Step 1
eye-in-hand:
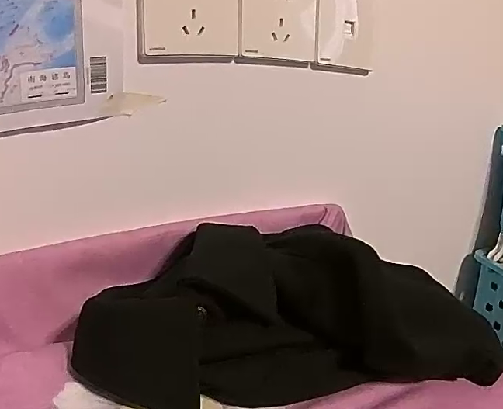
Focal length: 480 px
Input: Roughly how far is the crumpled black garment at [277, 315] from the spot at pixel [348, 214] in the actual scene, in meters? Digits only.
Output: 0.313
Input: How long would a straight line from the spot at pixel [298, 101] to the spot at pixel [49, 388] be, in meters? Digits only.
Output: 0.374
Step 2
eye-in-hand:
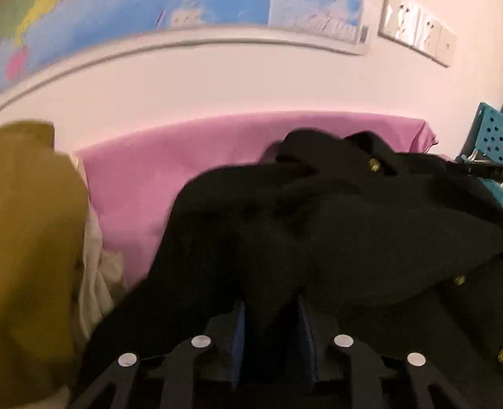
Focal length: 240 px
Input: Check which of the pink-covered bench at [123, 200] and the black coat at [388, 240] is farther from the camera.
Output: pink-covered bench
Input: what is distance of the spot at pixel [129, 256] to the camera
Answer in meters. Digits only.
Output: 0.171
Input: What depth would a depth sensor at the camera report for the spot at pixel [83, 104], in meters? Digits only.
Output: 0.193
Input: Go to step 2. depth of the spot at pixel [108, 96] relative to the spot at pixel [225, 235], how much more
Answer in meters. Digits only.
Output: 0.065
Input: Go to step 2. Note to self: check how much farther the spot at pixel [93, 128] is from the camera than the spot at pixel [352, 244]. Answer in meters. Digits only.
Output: 0.086
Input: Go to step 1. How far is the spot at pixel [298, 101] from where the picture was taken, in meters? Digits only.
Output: 0.505
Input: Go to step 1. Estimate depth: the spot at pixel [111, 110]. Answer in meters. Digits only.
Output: 0.390
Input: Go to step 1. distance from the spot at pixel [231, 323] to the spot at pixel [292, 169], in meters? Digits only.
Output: 0.260
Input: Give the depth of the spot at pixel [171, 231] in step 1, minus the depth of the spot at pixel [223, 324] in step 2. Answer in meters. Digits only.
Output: 0.321
